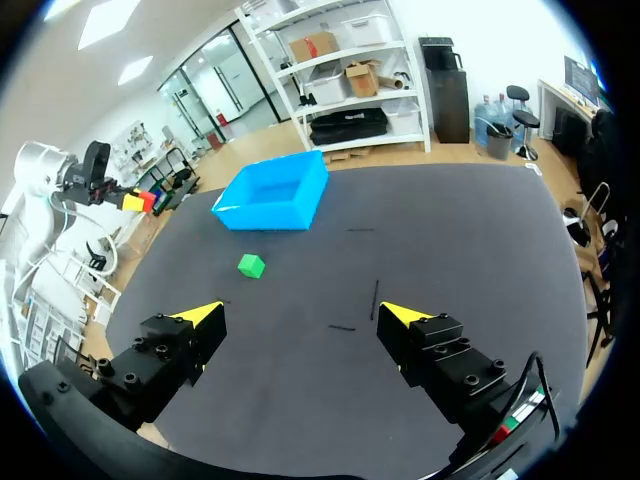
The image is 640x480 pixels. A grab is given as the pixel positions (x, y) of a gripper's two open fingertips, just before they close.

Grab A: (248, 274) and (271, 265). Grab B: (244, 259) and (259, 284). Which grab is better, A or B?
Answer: B

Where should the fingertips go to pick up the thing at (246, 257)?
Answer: [[247, 284], [259, 254]]

